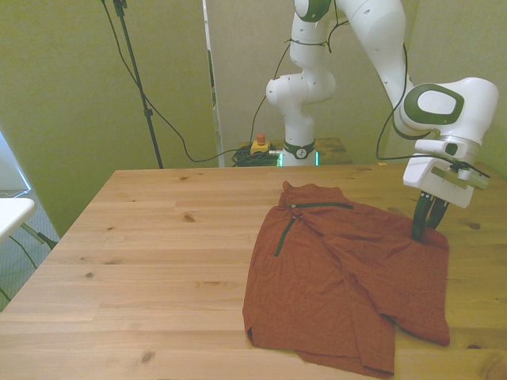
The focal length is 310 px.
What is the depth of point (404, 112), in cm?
66.1
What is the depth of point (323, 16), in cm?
79.7
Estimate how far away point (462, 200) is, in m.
0.68
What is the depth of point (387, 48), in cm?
71.7
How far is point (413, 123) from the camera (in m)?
0.66
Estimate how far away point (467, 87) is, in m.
0.62
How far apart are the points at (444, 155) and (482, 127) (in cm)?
9.8
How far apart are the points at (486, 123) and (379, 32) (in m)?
0.29
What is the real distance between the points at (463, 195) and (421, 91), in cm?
24.8
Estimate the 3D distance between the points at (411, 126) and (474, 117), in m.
0.11
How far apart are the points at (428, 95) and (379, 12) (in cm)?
20.9
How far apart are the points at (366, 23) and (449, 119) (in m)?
0.28
